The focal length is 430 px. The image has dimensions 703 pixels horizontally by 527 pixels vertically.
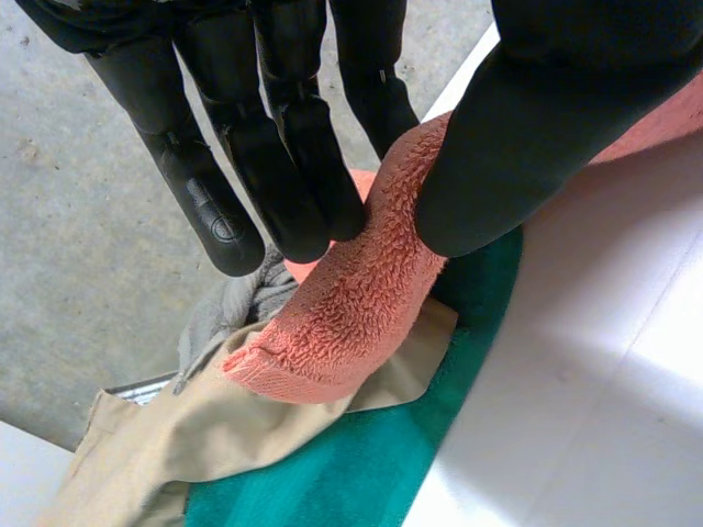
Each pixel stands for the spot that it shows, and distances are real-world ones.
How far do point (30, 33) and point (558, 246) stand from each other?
2.211 ft

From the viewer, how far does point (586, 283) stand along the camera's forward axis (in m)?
0.239

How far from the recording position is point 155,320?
25.02 inches

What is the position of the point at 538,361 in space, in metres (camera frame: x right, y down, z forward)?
(0.101, 0.051, 0.233)

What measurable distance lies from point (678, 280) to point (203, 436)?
0.889 ft

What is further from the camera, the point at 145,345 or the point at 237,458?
the point at 145,345

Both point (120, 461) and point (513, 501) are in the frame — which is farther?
point (120, 461)

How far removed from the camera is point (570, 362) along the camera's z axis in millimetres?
217

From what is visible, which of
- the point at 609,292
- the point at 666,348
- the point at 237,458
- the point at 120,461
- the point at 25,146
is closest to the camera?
the point at 666,348

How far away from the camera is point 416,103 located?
73.2 centimetres

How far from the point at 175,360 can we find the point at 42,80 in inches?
16.50

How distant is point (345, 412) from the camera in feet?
0.914

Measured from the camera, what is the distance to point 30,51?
0.550 meters

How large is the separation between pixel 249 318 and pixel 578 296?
22.4 cm

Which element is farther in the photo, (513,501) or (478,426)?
(478,426)

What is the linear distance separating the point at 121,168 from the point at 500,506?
0.612 metres

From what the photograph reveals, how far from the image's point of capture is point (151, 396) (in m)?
0.557

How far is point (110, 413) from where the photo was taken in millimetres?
489

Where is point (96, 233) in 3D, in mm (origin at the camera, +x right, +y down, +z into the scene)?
(-358, -47, 597)

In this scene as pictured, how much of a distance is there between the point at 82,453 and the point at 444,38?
0.796 meters

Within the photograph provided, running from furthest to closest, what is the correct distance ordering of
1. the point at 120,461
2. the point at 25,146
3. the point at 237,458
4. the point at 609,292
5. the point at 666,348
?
the point at 25,146 > the point at 120,461 > the point at 237,458 > the point at 609,292 > the point at 666,348

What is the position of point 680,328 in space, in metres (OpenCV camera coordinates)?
(0.143, 0.027, 0.187)

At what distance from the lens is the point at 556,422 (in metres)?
0.204
